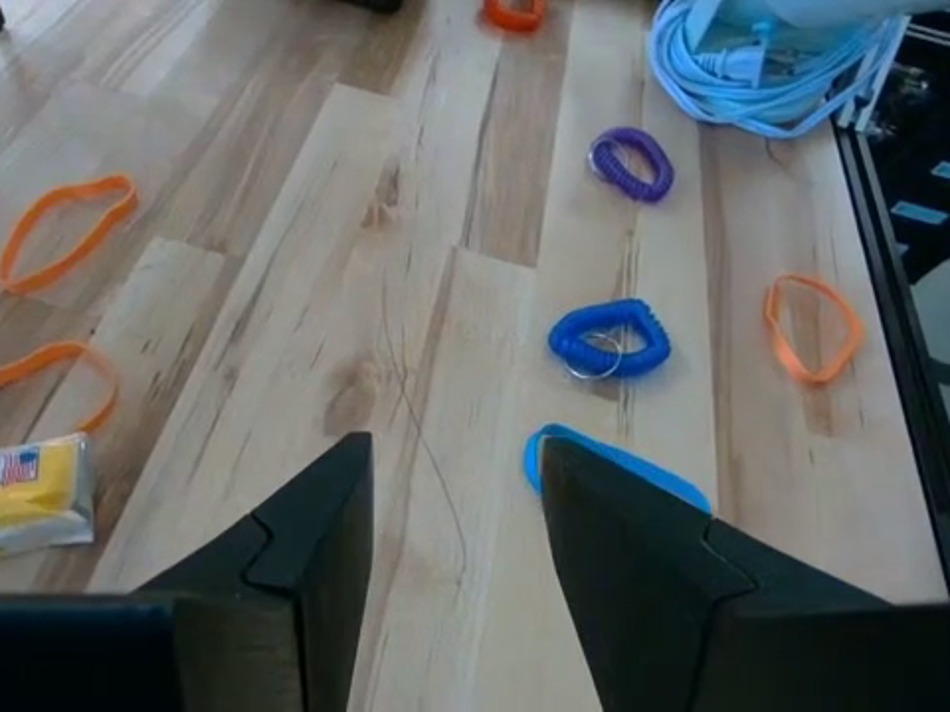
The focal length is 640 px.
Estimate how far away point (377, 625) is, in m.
0.217
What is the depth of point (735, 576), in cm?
6.1
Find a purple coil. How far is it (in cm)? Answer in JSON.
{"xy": [628, 137], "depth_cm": 37.7}
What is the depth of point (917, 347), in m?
0.323
